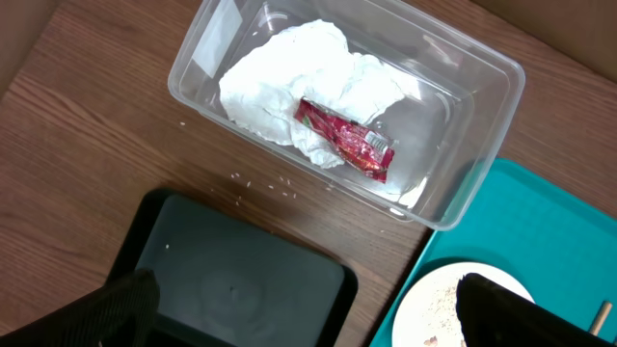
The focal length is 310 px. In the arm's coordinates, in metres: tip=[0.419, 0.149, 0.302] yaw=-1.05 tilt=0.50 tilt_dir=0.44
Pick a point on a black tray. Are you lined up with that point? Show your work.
Black tray: at (232, 280)
Spot straight below the gripper: (298, 211)
Error right in the picture ~ -0.082 m
Error up in the picture ~ -0.089 m
Picture right, in the arm's axes = (cos(yaw), sin(yaw)) = (cos(-1.05), sin(-1.05)) = (0.498, -0.867)
Picture up, in the arm's axes = (-sin(yaw), cos(yaw)) = (0.867, 0.498)
Move = error right * picture right + error up * picture up = -0.082 * (0.498, -0.867) + (-0.089) * (0.867, 0.498) = (-0.118, 0.027) m
Goal = tip + move = (0.419, 0.149) + (-0.118, 0.027) = (0.301, 0.176) m
Distance to move = sqrt((-0.118)**2 + 0.027**2) = 0.121 m
Lined up (within 0.02 m)? 0.121 >= 0.02, so no
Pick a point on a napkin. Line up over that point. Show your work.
Napkin: at (290, 92)
Spot straight below the gripper: (298, 211)
Error right in the picture ~ -0.012 m
Error up in the picture ~ 0.145 m
Picture right, in the arm's axes = (cos(yaw), sin(yaw)) = (cos(-1.05), sin(-1.05)) = (0.498, -0.867)
Picture up, in the arm's axes = (-sin(yaw), cos(yaw)) = (0.867, 0.498)
Move = error right * picture right + error up * picture up = -0.012 * (0.498, -0.867) + 0.145 * (0.867, 0.498) = (0.120, 0.083) m
Goal = tip + move = (0.419, 0.149) + (0.120, 0.083) = (0.539, 0.232) m
Distance to move = sqrt(0.120**2 + 0.083**2) = 0.146 m
Lined up already (within 0.02 m)? 0.146 >= 0.02, so no
